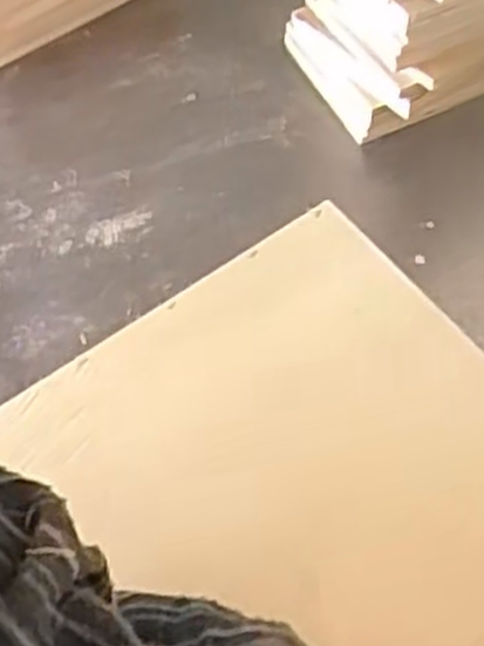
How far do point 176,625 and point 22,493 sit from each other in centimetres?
7.7

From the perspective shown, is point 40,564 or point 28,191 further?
point 28,191

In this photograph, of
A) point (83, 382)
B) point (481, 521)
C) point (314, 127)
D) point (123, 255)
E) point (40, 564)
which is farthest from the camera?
point (314, 127)

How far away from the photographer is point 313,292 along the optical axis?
429 millimetres

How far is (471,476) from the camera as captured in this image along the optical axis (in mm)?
388

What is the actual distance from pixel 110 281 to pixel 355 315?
22.3 cm

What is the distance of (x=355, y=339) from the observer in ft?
1.369

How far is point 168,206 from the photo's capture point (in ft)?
2.053

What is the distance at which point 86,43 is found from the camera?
746 millimetres

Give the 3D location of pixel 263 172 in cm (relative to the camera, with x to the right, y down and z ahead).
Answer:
(1.4, -10.3, 63.5)

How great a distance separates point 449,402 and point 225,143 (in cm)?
31.8

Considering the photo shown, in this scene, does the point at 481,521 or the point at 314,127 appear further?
the point at 314,127

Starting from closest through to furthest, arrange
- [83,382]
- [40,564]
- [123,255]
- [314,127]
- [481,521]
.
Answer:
[40,564], [481,521], [83,382], [123,255], [314,127]

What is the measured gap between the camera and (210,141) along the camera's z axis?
2.163ft

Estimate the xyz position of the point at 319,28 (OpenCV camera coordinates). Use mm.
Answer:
(54, -207, 638)

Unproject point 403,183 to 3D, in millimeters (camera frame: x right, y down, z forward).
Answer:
(113, -97, 637)

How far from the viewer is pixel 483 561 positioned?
1.211 feet

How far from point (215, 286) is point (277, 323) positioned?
3.6 centimetres

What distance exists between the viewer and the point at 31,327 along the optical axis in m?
0.588

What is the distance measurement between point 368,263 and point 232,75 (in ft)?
1.008

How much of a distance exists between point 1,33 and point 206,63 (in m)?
0.154

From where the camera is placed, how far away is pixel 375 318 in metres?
0.422
